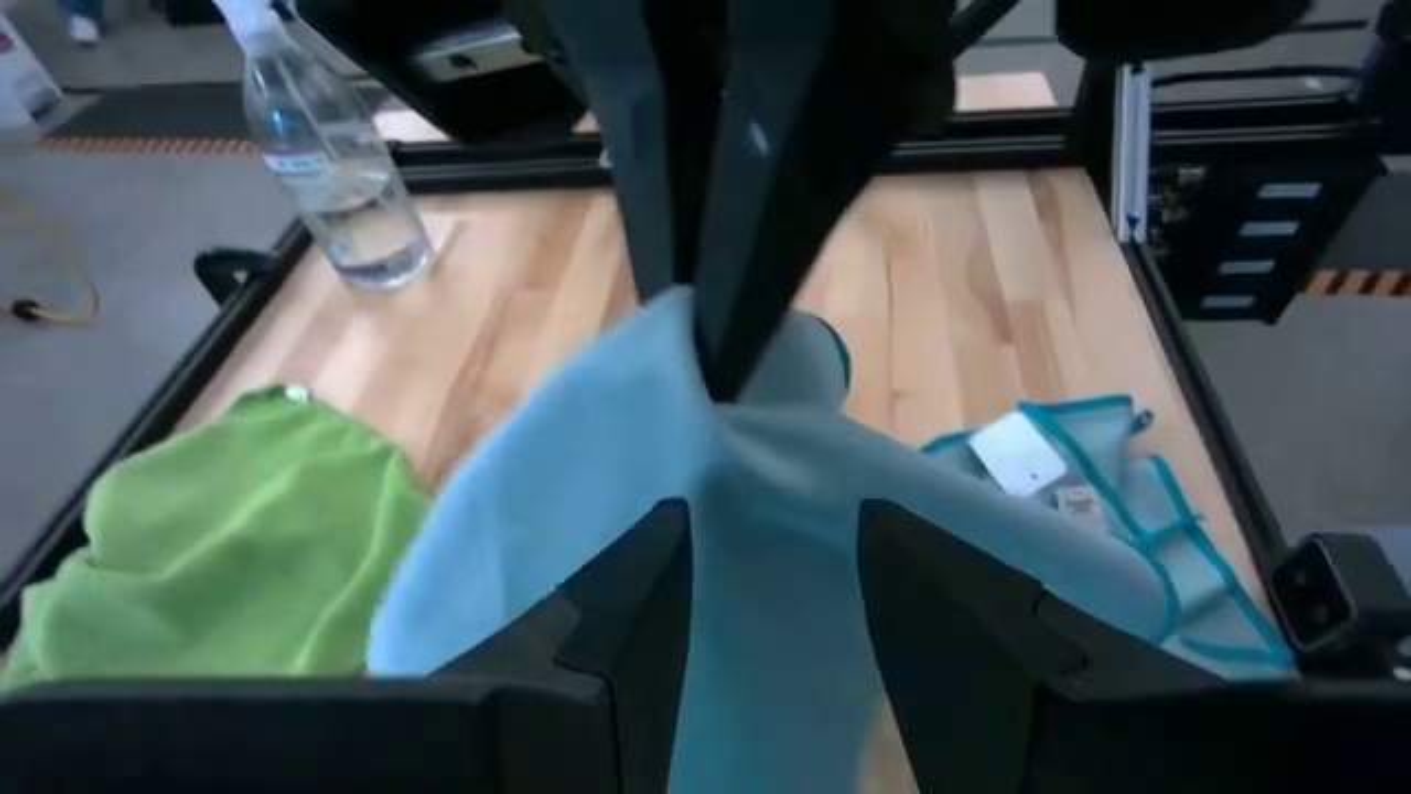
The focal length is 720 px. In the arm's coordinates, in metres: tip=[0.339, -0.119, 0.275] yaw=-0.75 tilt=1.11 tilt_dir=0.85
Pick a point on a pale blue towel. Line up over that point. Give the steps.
Pale blue towel: pixel (640, 453)
Where the gripper would land: below the picture
Error right in the picture ≈ -0.021 m
Error up in the picture ≈ 0.014 m
Picture right, in the arm's axes = (cos(yaw), sin(yaw)) = (cos(-0.75), sin(-0.75)) = (0.732, -0.682)
Picture up, in the arm's axes = (-sin(yaw), cos(yaw)) = (0.682, 0.732)
Move = error right × picture right + error up × picture up = -0.021 × (0.732, -0.682) + 0.014 × (0.682, 0.732) = (-0.006, 0.025) m
Goal = tip + move = (0.339, -0.119) + (-0.006, 0.025) = (0.333, -0.094) m
Length of the move = √((-0.006)² + 0.025²) = 0.026 m
Already lined up (within 0.02 m)? 0.026 ≥ 0.02, so no
